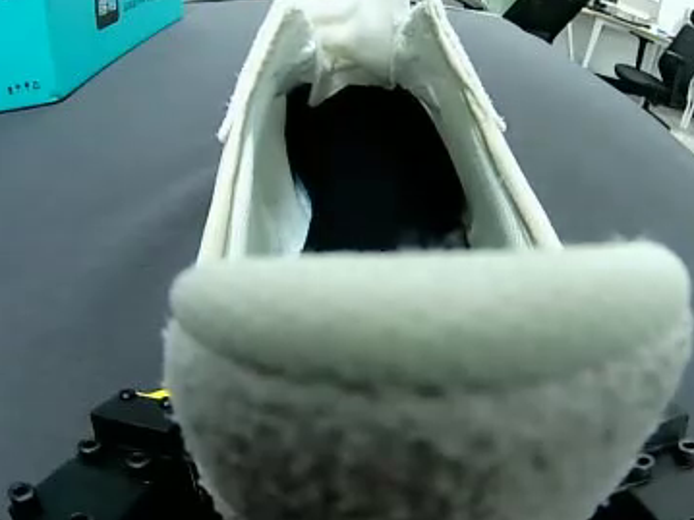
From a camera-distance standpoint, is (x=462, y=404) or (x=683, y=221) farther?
(x=683, y=221)

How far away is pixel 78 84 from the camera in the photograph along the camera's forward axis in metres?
0.340

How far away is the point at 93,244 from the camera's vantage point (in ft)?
0.599

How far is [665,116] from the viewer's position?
2704 mm

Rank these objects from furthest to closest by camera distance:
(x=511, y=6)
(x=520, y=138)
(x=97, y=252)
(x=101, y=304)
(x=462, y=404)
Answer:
(x=511, y=6)
(x=520, y=138)
(x=97, y=252)
(x=101, y=304)
(x=462, y=404)

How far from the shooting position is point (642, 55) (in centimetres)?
224.4

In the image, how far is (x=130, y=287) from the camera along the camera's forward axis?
0.166 m

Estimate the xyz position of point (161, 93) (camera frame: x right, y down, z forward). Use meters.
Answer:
(-0.175, -0.147, 0.325)

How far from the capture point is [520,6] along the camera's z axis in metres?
1.631

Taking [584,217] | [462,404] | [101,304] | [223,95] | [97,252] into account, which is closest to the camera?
[462,404]

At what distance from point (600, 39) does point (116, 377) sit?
372.7cm

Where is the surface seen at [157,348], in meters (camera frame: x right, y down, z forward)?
(-0.074, 0.036, 0.146)

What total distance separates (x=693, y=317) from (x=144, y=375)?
0.858 feet

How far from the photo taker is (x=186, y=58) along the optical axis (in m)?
0.403

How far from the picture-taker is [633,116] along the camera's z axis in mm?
381

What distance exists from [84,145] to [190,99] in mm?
103

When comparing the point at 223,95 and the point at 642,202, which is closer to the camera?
the point at 642,202

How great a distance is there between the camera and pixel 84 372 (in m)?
0.132

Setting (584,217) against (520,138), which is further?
(520,138)

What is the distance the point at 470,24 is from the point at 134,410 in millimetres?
818

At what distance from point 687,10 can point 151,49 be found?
14.534 feet

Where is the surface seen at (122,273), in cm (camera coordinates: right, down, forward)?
(-10.5, 0.8, 17.1)

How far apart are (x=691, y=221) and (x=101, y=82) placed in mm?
568
